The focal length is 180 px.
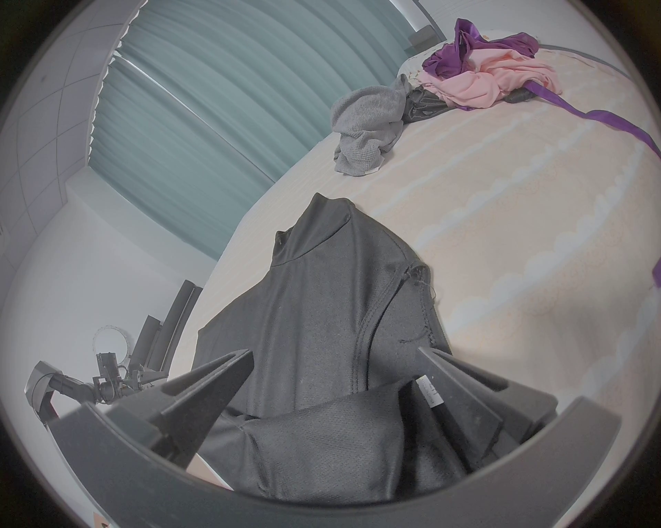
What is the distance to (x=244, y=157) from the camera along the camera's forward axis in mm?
1287

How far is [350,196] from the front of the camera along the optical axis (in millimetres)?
284

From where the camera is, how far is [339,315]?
6.35 inches

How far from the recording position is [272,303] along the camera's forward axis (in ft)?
0.817

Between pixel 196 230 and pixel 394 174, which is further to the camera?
pixel 196 230

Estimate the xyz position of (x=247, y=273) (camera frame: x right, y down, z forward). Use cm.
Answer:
(-21.3, 2.5, 43.2)

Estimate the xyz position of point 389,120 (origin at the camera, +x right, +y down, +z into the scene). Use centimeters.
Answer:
(11.6, -28.1, 28.2)

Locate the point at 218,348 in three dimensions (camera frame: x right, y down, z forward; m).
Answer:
(-0.237, 0.178, 0.318)

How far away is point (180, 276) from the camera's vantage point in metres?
1.839

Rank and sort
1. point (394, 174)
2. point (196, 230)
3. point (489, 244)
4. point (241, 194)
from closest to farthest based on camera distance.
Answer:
1. point (489, 244)
2. point (394, 174)
3. point (241, 194)
4. point (196, 230)

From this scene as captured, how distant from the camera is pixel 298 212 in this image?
41.4cm

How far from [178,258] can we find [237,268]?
7.007 ft

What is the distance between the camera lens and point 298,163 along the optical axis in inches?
39.43

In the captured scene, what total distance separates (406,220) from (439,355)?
13.8 cm

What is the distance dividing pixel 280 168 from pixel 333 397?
5.233 ft

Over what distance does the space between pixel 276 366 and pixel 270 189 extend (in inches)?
48.56

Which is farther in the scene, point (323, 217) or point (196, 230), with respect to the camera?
point (196, 230)

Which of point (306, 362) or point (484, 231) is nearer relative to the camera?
point (484, 231)

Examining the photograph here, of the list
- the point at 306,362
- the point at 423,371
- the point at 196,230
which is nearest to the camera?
the point at 423,371

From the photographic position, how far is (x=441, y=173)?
0.173m

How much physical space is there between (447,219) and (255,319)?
0.941 ft

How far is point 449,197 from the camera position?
149 mm

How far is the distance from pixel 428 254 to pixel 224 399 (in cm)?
16.5
